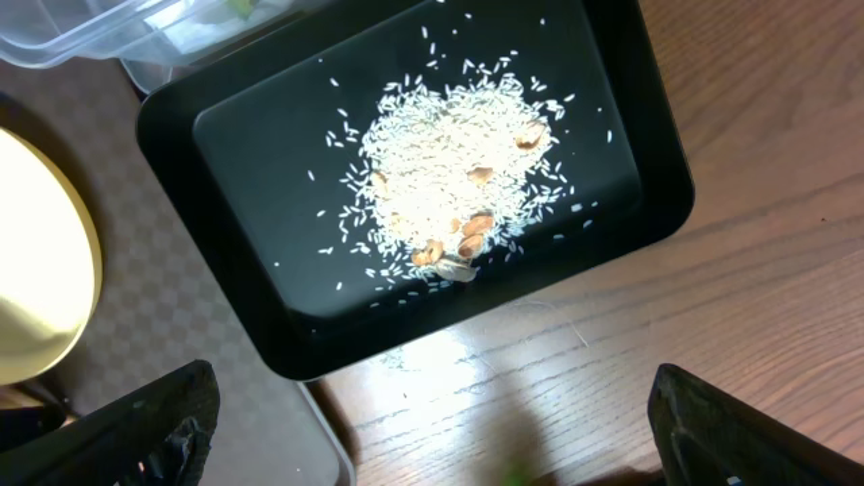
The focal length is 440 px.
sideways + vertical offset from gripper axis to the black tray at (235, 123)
left: 4.8 inches; up: 1.0 inches
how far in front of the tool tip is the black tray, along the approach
8.0 inches
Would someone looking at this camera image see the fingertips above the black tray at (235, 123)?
no
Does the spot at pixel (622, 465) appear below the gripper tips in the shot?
yes
